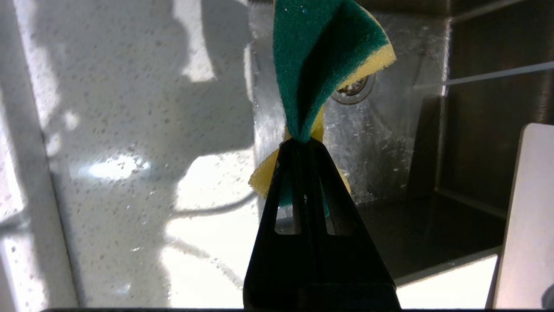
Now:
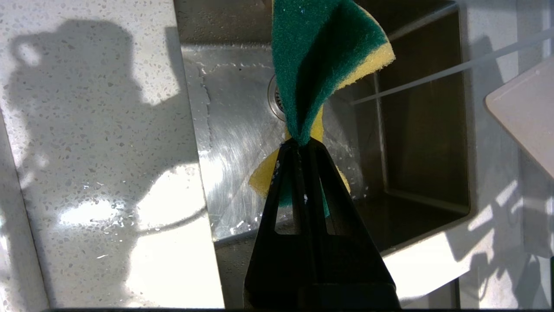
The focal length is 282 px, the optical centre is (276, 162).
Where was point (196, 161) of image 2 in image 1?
[252, 148]
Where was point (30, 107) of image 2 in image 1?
[61, 65]
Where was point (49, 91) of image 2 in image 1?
[84, 46]
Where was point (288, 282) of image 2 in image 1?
on the gripper
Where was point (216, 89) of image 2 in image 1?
[267, 57]
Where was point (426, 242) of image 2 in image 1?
[488, 261]
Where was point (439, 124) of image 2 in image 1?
[523, 124]
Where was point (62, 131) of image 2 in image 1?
[98, 99]
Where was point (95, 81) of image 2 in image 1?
[140, 37]
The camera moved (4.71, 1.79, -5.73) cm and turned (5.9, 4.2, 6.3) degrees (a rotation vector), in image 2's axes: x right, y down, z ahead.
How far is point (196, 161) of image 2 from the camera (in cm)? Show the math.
Match in image 1: (252, 148)
Lens distortion: small
With the camera's turn undone = (252, 148) rotated by (-5.9, -4.2, -6.3) degrees = (231, 181)
Parallax in x = 231 - 196 = 35 px
Pixels from centre = 231 - 276 = -45 px
Depth = (focal length * move right - pixels from centre * move ahead) / parallax = (282 * 4.71 - (-45) * (-5.73)) / 35 = (1328.22 - 257.85) / 35 = 1070.37 / 35 = 30.6 cm
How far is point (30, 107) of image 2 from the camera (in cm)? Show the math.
Match in image 1: (61, 65)
Lens distortion: small
With the camera's turn undone = (61, 65) rotated by (-5.9, -4.2, -6.3) degrees = (24, 117)
Parallax in y = 117 - 107 = 10 px
Pixels from centre = 117 - 162 = -45 px
Depth = (focal length * move down - pixels from centre * move ahead) / parallax = (282 * 1.79 - (-45) * (-5.73)) / 10 = (504.78 - 257.85) / 10 = 246.93 / 10 = 24.7 cm
